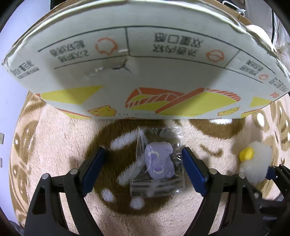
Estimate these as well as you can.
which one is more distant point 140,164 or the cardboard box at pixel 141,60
Point 140,164
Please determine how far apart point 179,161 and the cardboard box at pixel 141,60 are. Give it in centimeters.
Approximately 10.5 centimeters
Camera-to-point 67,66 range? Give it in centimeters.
Approximately 3.6 centimeters
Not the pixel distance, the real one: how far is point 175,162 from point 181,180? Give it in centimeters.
Approximately 2.3 centimeters
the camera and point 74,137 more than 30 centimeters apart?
No
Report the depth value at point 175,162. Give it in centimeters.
Approximately 10.9 centimeters
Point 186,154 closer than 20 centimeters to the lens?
Yes
